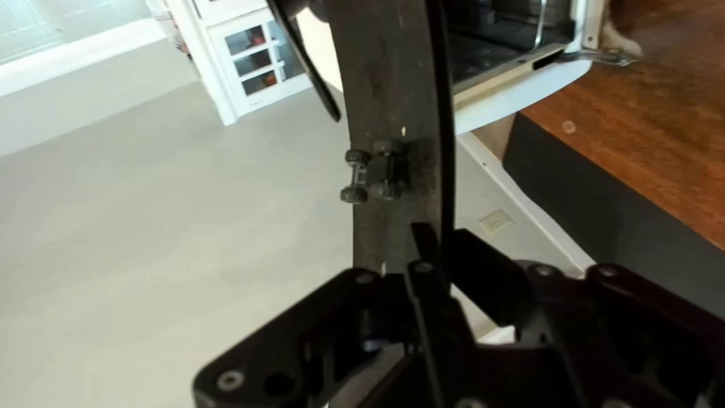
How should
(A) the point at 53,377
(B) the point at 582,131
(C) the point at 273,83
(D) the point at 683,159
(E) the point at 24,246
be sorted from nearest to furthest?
(D) the point at 683,159
(B) the point at 582,131
(A) the point at 53,377
(E) the point at 24,246
(C) the point at 273,83

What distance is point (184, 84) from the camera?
239.7 centimetres

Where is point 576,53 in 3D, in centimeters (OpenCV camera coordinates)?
(18.1, -13.1, 35.9)

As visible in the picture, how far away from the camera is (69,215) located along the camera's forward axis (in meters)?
1.970

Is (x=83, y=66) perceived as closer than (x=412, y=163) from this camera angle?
No

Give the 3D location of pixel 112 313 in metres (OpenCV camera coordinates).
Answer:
(-1.040, 0.444, 1.707)

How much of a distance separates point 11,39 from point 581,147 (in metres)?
2.425

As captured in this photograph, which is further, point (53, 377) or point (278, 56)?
point (278, 56)

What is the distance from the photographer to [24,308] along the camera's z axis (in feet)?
5.675

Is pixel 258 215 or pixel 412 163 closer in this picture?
pixel 412 163

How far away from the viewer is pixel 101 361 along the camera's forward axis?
5.283 ft

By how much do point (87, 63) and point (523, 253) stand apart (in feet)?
7.742

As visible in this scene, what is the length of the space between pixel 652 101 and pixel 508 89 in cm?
13.8

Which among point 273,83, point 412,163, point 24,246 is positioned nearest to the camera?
point 412,163

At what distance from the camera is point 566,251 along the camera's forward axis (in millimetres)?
2055

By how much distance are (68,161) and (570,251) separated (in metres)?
2.590

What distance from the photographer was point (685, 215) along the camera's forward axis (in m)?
0.388

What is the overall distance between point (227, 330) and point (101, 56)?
152.4 centimetres

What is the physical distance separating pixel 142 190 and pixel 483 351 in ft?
7.368

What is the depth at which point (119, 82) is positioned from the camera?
221.0cm

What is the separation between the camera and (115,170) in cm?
210.5

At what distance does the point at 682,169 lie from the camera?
0.369 metres

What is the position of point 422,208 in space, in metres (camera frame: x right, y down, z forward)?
(0.023, 0.001, 0.166)
